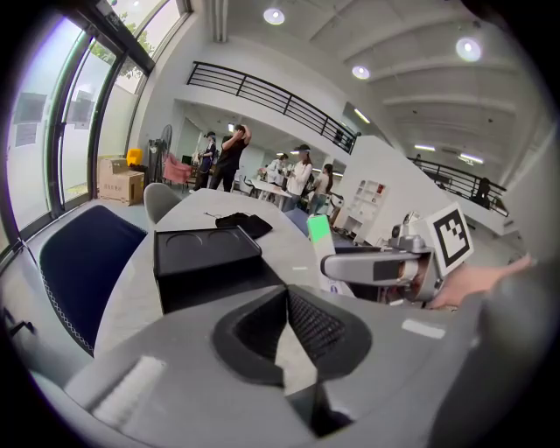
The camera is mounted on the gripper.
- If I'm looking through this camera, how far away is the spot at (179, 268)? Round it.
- About 20 cm.
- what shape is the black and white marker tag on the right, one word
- Square
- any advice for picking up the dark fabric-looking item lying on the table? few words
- Pinch a raised fold gently
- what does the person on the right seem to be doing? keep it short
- Operating a hand-held gripper at a table
